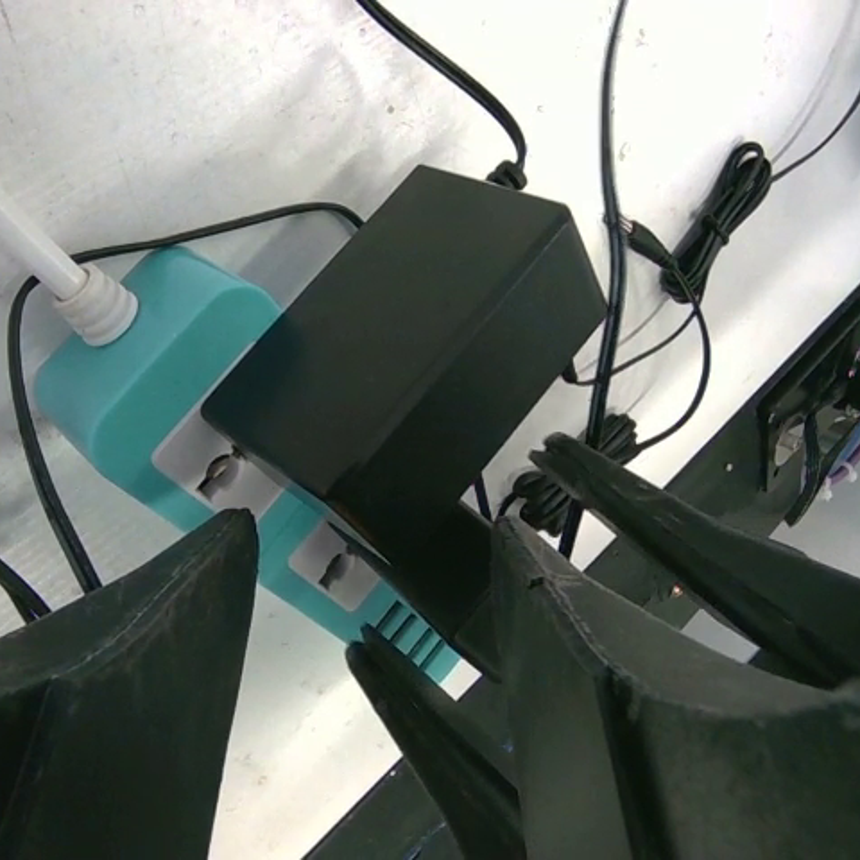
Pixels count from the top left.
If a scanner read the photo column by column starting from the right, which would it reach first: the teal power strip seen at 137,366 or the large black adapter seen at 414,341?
the large black adapter
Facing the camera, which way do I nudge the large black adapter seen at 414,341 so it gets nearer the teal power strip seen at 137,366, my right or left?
right
